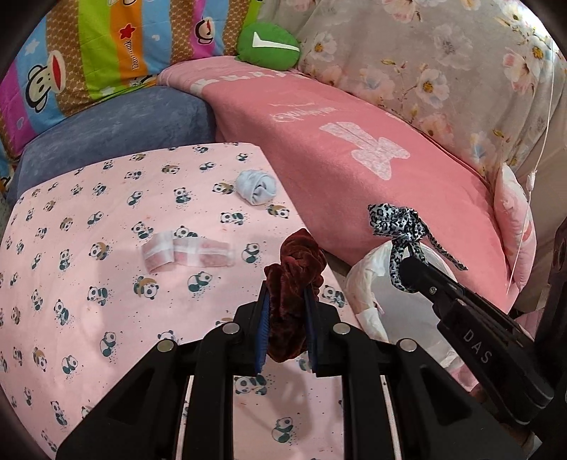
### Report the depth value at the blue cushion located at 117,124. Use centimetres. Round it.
44 cm

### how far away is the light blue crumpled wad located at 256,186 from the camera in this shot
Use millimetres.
318 mm

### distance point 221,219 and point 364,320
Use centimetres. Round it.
24 cm

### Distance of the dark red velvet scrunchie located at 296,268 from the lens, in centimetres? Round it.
11 cm

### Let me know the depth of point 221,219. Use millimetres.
308 mm

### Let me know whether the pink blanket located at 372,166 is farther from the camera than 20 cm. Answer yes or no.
yes

